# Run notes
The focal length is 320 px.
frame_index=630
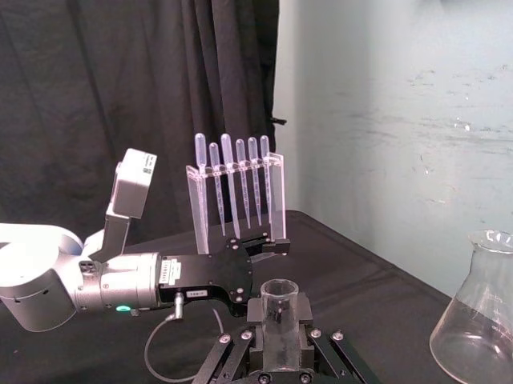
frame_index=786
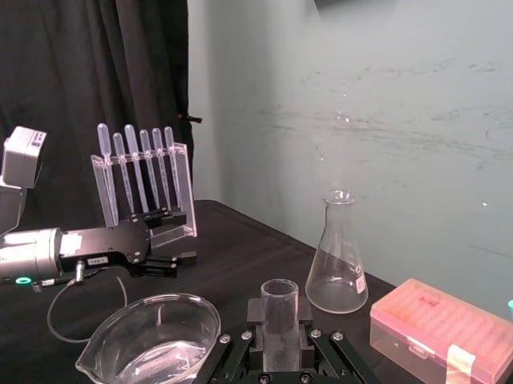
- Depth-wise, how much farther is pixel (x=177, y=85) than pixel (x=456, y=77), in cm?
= 58.8
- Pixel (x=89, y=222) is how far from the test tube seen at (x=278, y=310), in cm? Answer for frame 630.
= 118.8
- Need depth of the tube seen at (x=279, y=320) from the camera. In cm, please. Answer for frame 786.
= 14.5
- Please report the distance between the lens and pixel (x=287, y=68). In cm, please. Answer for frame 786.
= 92.0
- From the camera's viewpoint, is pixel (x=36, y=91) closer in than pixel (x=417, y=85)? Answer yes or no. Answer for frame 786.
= No
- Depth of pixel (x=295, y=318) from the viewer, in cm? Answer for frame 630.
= 14.7
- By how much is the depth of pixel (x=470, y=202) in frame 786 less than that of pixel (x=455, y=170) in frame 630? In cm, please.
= 10.0
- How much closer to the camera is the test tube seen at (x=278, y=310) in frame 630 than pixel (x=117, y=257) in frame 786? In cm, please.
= 22.7
